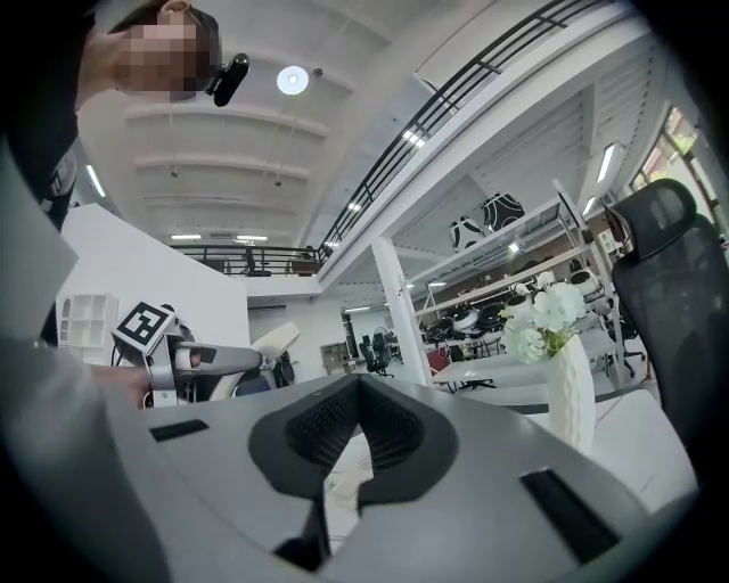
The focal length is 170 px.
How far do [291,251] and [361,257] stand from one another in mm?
2447

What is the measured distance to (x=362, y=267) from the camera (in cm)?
394.7

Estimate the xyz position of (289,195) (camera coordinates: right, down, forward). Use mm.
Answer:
(-2627, -3410, 5465)

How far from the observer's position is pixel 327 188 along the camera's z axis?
13.936 ft

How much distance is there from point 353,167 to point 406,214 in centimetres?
445.8

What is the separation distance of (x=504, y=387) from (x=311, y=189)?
6.698m

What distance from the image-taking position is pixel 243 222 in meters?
5.802

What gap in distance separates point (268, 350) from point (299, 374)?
504.1 centimetres

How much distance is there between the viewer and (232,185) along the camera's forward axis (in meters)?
4.249

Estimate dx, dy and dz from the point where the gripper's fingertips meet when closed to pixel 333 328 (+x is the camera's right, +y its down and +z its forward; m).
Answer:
(-0.963, 1.220, 5.386)

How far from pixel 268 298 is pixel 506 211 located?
4623 mm

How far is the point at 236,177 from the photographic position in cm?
405.9

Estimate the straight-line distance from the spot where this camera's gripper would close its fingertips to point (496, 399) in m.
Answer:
2.570

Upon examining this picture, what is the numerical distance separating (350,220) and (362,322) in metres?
4.876

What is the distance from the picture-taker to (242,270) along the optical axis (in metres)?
3.926

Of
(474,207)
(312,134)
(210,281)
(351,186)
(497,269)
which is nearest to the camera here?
(210,281)

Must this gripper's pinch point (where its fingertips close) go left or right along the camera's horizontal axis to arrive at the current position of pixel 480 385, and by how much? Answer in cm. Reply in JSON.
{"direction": "right", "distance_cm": 179.4}

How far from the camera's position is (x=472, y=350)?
96.54 inches

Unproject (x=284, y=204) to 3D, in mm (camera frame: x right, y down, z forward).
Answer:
(-2940, -3198, 5714)

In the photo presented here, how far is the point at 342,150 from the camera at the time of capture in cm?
346.6

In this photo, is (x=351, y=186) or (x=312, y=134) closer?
(x=312, y=134)

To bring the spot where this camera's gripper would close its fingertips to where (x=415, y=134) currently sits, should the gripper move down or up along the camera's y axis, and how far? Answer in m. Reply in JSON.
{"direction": "up", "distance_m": 2.424}

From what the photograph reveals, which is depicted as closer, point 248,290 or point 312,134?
point 248,290

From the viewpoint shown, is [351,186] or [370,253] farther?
[351,186]

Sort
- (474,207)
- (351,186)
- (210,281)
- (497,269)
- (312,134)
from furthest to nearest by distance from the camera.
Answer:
1. (351,186)
2. (497,269)
3. (312,134)
4. (474,207)
5. (210,281)

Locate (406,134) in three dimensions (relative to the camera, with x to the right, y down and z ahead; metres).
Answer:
(0.688, -2.465, 2.138)

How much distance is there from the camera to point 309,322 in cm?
512.2
